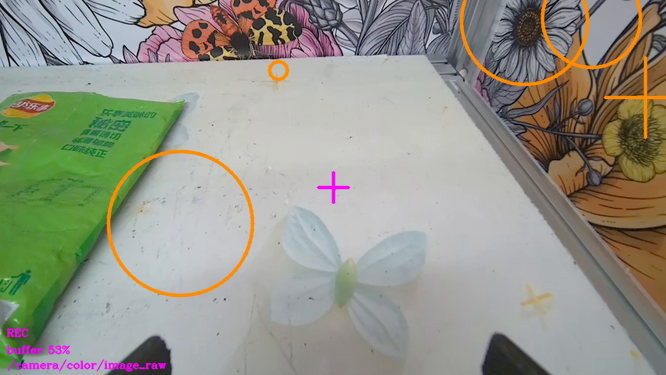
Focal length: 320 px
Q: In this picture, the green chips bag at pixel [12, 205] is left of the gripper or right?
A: left
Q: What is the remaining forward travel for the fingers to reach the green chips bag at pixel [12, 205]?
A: 12.2 centimeters
